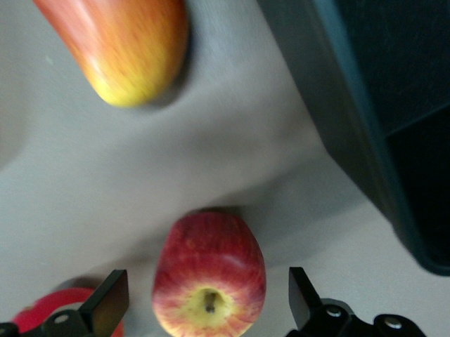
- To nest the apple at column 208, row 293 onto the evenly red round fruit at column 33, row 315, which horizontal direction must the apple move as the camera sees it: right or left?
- left
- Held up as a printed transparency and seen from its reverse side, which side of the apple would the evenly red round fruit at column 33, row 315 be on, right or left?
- right
